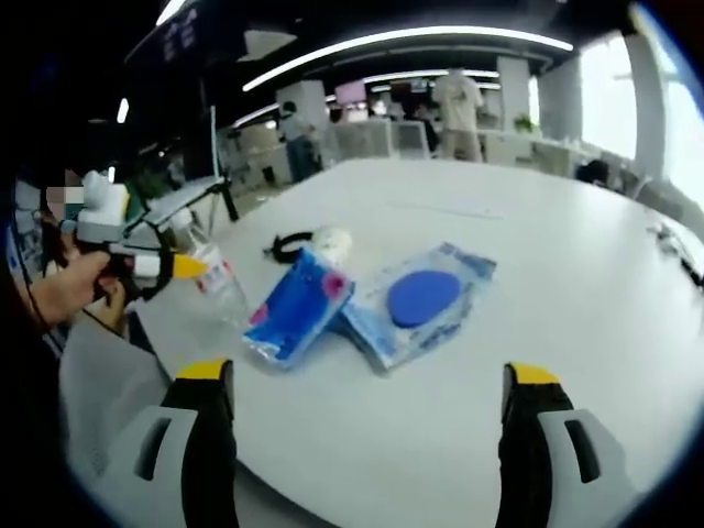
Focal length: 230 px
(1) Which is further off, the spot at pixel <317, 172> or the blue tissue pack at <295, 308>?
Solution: The spot at pixel <317, 172>
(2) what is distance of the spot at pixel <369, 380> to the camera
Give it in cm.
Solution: 21.5 centimeters
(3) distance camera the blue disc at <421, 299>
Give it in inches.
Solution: 11.1 inches
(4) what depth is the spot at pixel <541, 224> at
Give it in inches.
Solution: 16.1 inches
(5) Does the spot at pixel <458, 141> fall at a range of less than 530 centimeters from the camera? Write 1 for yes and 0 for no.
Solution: 1
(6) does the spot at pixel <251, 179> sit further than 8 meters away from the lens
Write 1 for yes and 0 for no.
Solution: 0
